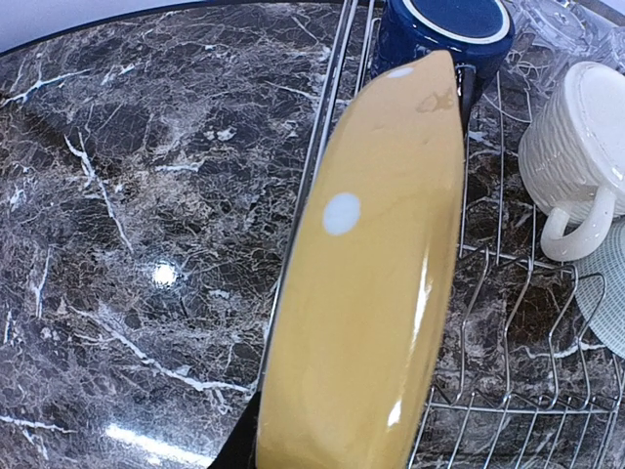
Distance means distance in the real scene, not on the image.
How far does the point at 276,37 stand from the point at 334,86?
0.276 ft

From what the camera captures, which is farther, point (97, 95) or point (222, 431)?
point (97, 95)

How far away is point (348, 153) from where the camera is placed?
0.07 metres

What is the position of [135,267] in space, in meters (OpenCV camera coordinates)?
(-0.139, 0.027, 0.253)

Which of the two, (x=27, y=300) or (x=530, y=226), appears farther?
(x=27, y=300)

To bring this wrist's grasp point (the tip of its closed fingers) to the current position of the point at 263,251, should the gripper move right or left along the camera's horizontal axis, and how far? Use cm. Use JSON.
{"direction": "left", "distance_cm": 3.0}

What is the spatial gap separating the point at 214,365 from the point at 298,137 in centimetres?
19.0

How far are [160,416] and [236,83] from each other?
0.29 meters

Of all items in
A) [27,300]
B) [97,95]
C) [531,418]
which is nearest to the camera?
[531,418]

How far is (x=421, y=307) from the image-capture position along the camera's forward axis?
0.05 m

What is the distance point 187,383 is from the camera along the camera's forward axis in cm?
23.1

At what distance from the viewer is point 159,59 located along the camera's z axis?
0.967ft

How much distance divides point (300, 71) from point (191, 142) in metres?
0.11

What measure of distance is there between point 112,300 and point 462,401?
29.2 cm

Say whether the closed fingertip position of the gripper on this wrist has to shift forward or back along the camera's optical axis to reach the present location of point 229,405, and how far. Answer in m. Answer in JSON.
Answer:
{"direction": "forward", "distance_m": 0.132}

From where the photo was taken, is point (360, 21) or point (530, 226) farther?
point (360, 21)

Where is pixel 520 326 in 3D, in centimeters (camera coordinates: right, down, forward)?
(17.1, 7.2, 21.9)

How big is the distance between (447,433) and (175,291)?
0.782 feet

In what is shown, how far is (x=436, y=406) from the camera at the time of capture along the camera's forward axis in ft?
0.70

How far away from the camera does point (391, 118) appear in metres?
0.07

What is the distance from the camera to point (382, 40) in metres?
0.19

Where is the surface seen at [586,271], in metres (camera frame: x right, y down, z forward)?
(0.185, 0.024, 0.163)

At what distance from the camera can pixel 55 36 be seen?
33.1 centimetres

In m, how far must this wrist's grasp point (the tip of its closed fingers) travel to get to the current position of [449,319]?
0.17

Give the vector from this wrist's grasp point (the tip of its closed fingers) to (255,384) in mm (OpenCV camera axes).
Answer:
(-35, 58, 134)

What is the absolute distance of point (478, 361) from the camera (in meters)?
0.22

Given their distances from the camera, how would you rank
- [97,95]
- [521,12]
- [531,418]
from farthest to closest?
[97,95], [531,418], [521,12]
